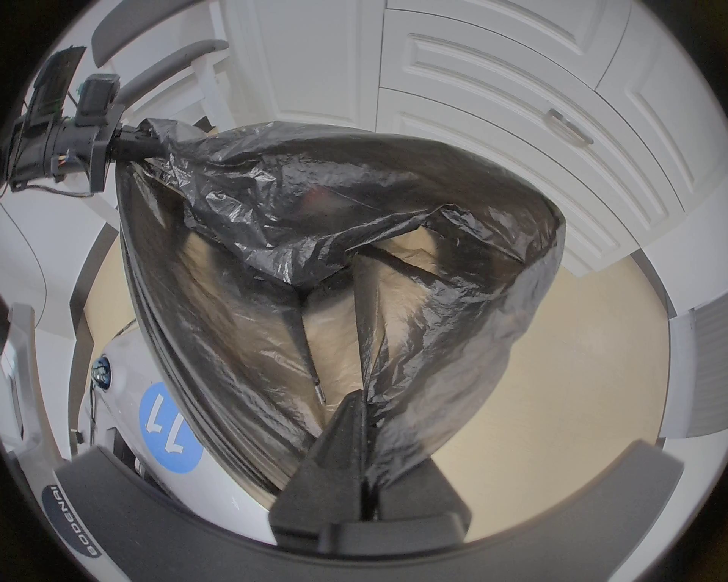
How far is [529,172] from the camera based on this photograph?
321 millimetres

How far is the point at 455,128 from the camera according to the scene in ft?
1.09

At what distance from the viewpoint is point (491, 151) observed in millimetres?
336

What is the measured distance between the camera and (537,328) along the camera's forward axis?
0.42 meters

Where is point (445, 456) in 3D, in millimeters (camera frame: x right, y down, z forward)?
(176, 355, 327)

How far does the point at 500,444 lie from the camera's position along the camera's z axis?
1.085ft

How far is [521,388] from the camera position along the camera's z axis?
0.37 metres

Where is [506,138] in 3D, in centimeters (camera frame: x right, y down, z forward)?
(30.0, -32.2, 29.0)

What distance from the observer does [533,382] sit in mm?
372

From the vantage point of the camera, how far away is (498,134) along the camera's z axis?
29.2cm

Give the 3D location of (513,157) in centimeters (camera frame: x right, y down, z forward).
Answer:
(33.2, -29.7, 31.5)

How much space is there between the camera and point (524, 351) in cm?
39.7
